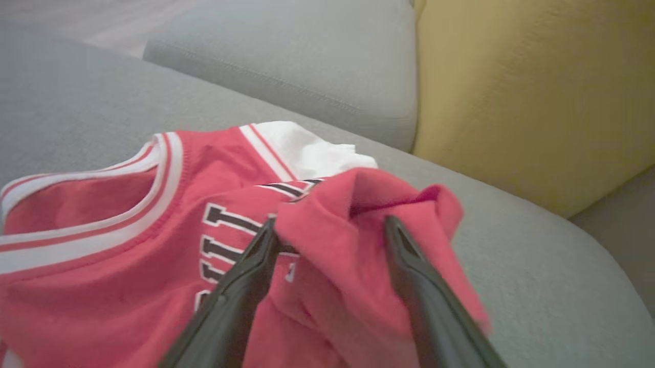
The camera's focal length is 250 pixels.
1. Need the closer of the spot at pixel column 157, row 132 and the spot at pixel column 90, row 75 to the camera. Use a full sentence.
Of the spot at pixel column 157, row 132 and the spot at pixel column 90, row 75, the camera is closer to the spot at pixel column 157, row 132.
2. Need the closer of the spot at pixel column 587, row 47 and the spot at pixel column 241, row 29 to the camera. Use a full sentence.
Of the spot at pixel column 587, row 47 and the spot at pixel column 241, row 29, the camera is closer to the spot at pixel column 587, row 47.
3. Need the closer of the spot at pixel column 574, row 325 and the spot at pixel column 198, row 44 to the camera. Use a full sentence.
Of the spot at pixel column 574, row 325 and the spot at pixel column 198, row 44, the camera is closer to the spot at pixel column 574, row 325.
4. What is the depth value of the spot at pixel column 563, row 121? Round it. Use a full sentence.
Judging by eye, the spot at pixel column 563, row 121 is 13 inches from the camera.
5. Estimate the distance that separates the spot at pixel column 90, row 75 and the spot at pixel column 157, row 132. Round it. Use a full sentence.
The vector from the spot at pixel column 90, row 75 to the spot at pixel column 157, row 132 has a length of 6 inches.
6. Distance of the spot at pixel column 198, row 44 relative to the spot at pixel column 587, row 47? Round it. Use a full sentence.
From the spot at pixel column 587, row 47 to the spot at pixel column 198, row 44 it is 23 inches.
